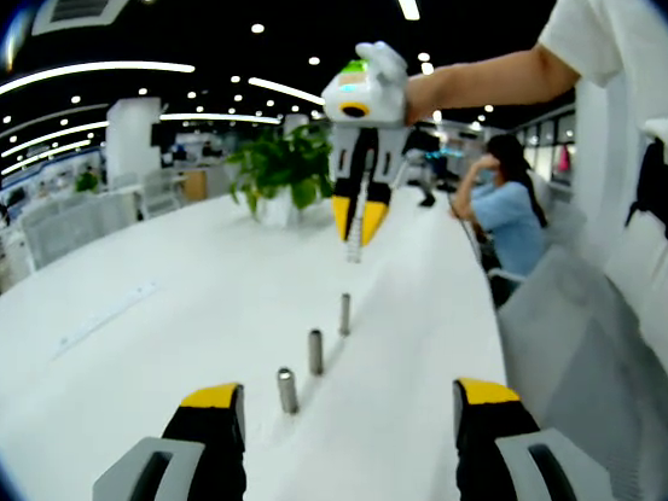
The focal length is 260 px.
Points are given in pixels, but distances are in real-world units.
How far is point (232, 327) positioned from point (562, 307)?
45.2 cm

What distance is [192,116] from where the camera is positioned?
14.746ft

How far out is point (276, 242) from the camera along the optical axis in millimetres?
630

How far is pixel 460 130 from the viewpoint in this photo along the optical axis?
16.114ft

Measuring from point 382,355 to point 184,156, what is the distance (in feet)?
18.935

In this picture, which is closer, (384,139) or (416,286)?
(384,139)

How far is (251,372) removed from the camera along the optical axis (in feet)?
0.827

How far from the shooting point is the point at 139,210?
2.322 metres

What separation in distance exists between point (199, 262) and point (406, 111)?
0.489 m

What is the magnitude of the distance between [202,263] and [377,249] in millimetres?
404

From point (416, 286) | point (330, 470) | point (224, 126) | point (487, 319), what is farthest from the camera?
point (224, 126)

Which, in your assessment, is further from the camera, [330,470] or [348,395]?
[348,395]

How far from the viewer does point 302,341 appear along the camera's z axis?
30.8cm

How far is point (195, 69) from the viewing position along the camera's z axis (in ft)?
10.949

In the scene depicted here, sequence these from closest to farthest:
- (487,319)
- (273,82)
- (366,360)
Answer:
(366,360) < (487,319) < (273,82)

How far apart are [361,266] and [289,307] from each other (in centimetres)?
19.4

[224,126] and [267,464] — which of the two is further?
[224,126]

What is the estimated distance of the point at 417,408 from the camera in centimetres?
21.0

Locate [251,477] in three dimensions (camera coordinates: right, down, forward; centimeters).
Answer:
(-7.0, 18.1, 13.8)

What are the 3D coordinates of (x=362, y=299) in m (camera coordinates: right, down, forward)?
(0.046, 0.079, 0.401)

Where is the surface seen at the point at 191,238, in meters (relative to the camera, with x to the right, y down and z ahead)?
(-0.404, -0.039, 0.647)

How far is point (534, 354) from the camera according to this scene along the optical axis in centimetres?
23.6

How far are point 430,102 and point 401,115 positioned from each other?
0.069 meters
